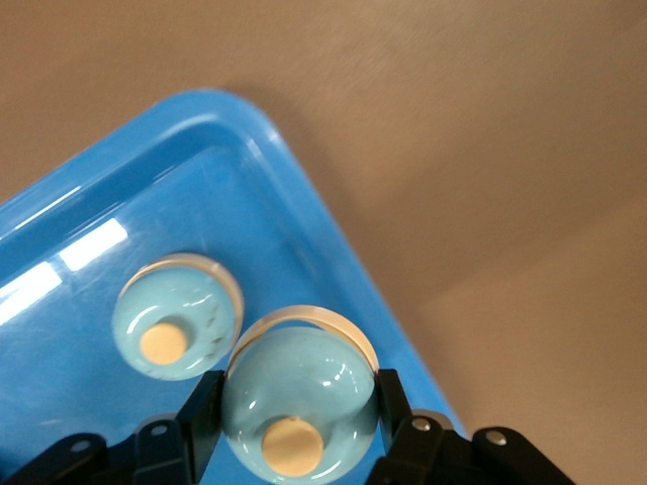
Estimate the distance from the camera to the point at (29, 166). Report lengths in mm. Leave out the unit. 197
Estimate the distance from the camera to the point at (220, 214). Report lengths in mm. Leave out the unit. 211
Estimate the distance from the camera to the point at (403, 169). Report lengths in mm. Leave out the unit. 219
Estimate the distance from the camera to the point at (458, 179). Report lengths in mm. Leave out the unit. 223
